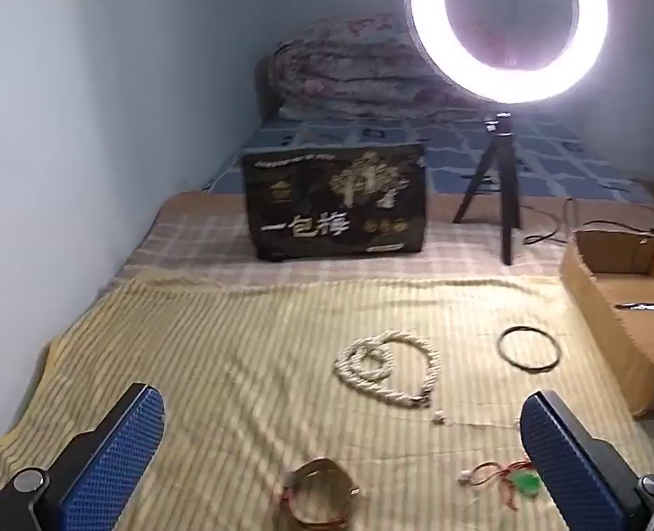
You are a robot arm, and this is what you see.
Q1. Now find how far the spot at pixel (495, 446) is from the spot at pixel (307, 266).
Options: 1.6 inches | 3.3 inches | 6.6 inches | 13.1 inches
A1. 13.1 inches

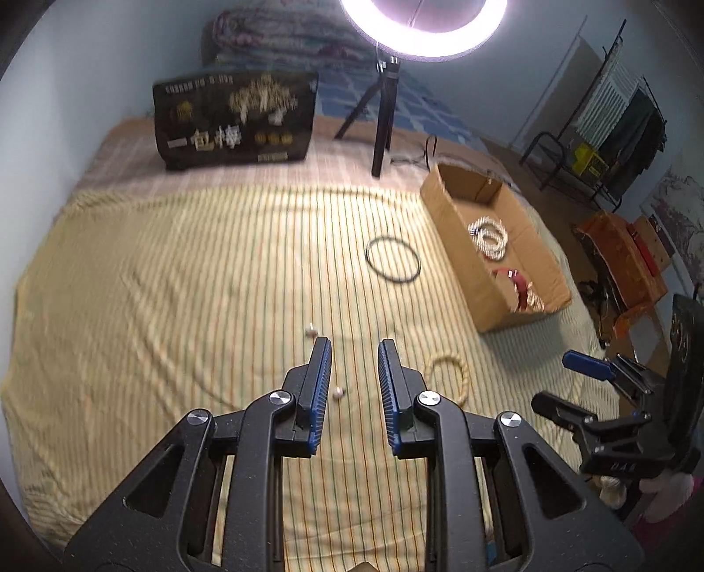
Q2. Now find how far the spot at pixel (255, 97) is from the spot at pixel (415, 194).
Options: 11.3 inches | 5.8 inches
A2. 11.3 inches

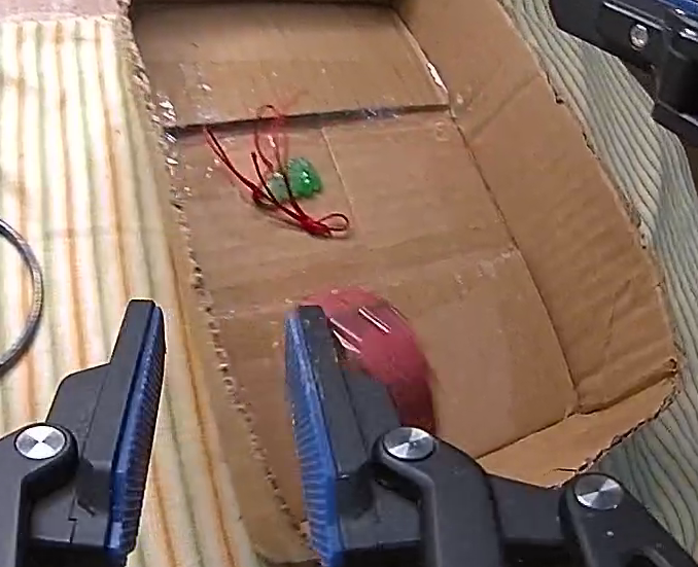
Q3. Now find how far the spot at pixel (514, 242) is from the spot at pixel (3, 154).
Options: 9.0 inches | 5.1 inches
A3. 9.0 inches

